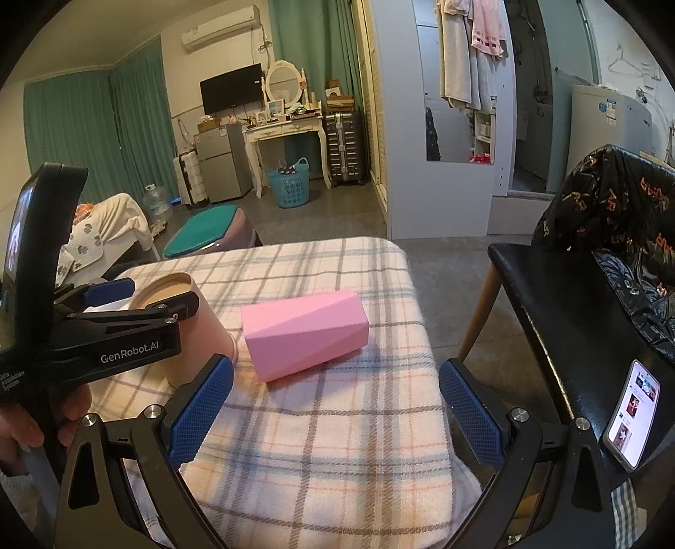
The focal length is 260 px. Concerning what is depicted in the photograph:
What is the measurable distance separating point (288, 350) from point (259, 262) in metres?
0.22

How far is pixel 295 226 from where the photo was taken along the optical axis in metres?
1.75

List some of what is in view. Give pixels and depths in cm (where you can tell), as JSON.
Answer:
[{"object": "black chair", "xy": [561, 304]}, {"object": "phone", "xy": [631, 420]}, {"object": "pink faceted cup", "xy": [306, 334], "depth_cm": 18.8}]

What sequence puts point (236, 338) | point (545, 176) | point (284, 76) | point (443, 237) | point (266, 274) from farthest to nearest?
point (284, 76) > point (545, 176) > point (443, 237) > point (266, 274) > point (236, 338)

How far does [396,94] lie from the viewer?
94.4cm

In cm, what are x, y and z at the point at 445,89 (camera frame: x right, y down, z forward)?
(50.4, -90.5, 88.4)

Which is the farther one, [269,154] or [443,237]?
[269,154]

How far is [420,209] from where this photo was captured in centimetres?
130.5

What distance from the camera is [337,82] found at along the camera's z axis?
2018 mm

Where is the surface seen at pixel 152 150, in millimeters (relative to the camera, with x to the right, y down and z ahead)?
(-2429, -1760, 2440)

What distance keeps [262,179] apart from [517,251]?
2603mm

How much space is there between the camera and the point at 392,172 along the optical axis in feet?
3.90

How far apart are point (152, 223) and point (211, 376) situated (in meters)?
2.98

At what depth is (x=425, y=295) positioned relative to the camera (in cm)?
105.6

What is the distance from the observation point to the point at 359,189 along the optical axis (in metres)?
2.24

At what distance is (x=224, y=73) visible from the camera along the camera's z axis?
1890 mm

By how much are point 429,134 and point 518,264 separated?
967 millimetres

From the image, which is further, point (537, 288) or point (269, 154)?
point (269, 154)
